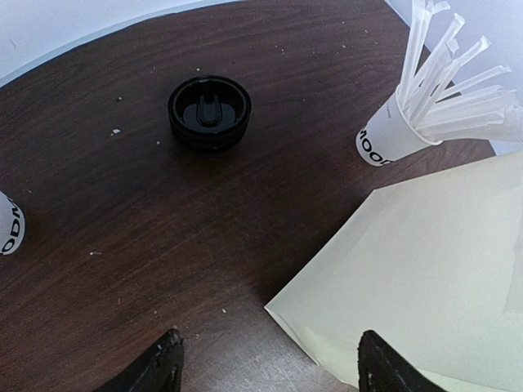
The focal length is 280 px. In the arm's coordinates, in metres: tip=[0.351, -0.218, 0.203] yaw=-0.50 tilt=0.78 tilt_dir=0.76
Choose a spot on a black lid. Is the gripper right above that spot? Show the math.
Black lid: pixel (209, 106)
Where the gripper would land: (217, 309)
Error right in the picture ≈ -0.028 m
Error up in the picture ≈ 0.216 m
Picture right, in the arm's axes = (cos(yaw), sin(yaw)) = (cos(-0.50), sin(-0.50)) = (0.878, -0.479)
Picture up, in the arm's axes = (-sin(yaw), cos(yaw)) = (0.479, 0.878)
Move = error right × picture right + error up × picture up = -0.028 × (0.878, -0.479) + 0.216 × (0.479, 0.878) = (0.079, 0.203) m
New position = tip + move = (0.351, -0.218) + (0.079, 0.203) = (0.430, -0.015) m
Length of the move = √(0.079² + 0.203²) = 0.218 m
Lined up (within 0.02 m)? 0.218 ≥ 0.02, so no
